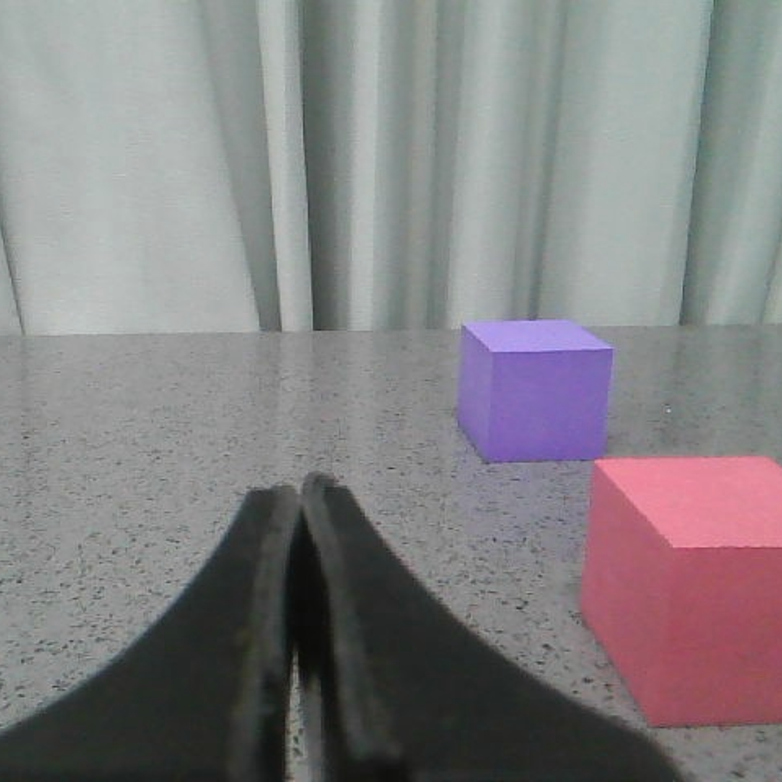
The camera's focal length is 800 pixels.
Does the purple cube surpass 5.5 centimeters in width? (Y/N)
Answer:
Y
Tell me the distance from the viewpoint to the purple cube.
Answer:
39.8 centimeters
